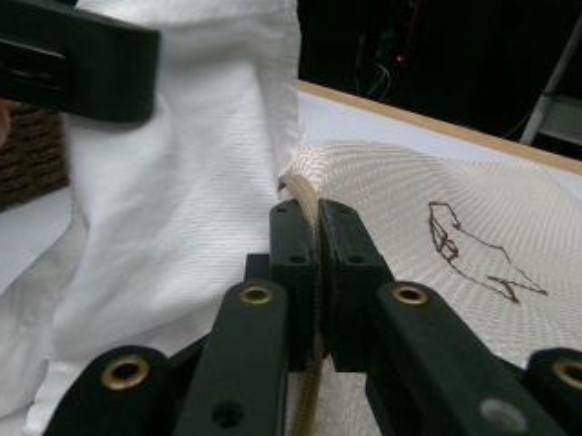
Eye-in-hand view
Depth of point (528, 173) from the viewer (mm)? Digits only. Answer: 358
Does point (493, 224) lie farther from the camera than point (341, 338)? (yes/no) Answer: Yes
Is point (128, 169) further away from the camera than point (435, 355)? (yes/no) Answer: Yes
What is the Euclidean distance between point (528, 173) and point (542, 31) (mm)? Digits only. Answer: 1335
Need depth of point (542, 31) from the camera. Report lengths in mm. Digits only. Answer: 1366
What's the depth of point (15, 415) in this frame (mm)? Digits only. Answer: 179
